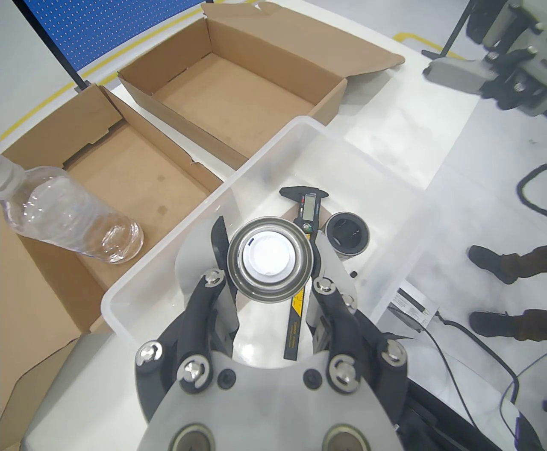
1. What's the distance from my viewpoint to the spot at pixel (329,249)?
about 11.8 centimetres
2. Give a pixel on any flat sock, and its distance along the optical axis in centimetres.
not in this picture
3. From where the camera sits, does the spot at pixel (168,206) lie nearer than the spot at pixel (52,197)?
no
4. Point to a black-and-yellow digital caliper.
(309,208)
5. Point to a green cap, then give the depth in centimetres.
no green cap in view
